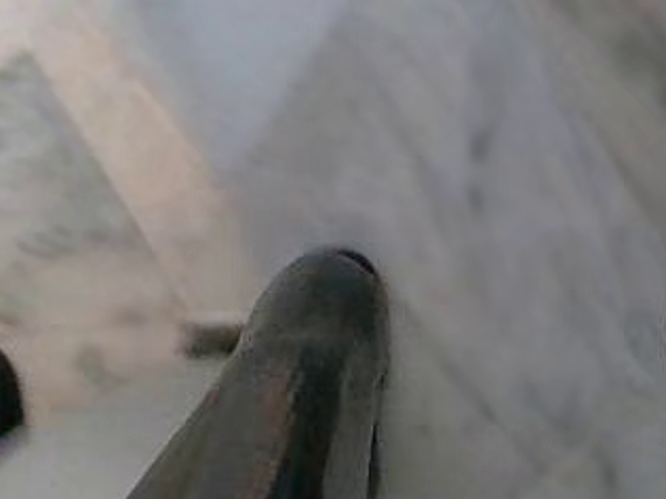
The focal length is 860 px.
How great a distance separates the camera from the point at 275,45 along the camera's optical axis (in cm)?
63.4

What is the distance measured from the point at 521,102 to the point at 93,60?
317 mm

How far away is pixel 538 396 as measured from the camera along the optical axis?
628 mm

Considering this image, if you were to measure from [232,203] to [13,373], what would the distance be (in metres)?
0.208

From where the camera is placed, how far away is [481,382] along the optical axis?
24.84 inches

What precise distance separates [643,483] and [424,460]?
167mm

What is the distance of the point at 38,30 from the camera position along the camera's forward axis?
653 mm

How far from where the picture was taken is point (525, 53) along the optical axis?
0.620 meters

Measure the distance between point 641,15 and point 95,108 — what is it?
0.410m

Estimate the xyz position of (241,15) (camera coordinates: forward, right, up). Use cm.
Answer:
(63.6, -6.6, 17.1)

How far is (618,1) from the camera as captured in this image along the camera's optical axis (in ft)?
2.013

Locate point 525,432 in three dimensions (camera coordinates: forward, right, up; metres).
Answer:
(0.630, 0.145, -0.138)

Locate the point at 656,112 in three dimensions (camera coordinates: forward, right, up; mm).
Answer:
(615, 241, 102)

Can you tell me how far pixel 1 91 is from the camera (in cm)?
65.7

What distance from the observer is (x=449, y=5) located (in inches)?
24.49

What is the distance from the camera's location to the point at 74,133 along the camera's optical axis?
652 mm

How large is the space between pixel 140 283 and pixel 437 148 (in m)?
0.242

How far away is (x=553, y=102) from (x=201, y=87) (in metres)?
0.260
